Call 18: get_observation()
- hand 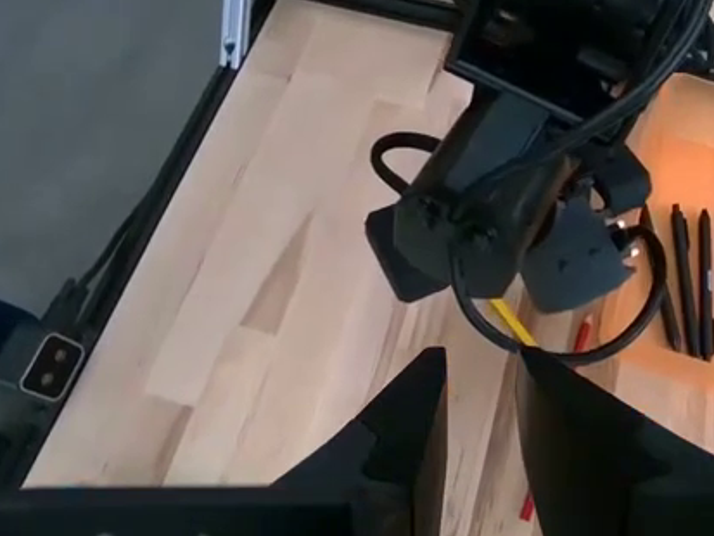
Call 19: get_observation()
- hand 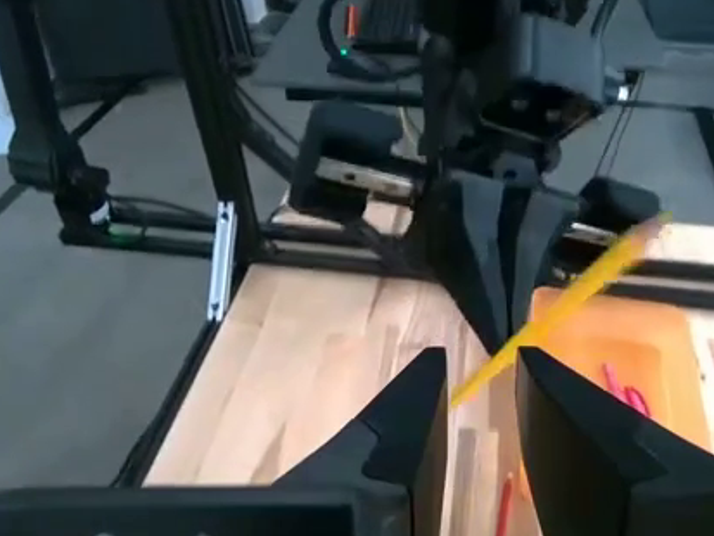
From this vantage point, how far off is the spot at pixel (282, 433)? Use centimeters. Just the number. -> 64.0
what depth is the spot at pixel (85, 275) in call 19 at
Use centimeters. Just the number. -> 212.5
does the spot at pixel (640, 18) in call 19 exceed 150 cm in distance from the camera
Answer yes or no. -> No
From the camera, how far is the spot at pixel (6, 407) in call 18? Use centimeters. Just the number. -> 137.6
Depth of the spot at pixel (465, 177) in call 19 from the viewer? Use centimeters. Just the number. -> 23.4
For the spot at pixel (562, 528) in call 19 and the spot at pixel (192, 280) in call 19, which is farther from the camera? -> spot at pixel (192, 280) in call 19
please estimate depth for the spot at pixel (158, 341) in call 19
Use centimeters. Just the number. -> 187.1
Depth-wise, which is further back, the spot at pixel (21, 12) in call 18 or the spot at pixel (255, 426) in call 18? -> spot at pixel (21, 12) in call 18
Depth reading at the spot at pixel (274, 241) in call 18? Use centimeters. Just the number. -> 50.1
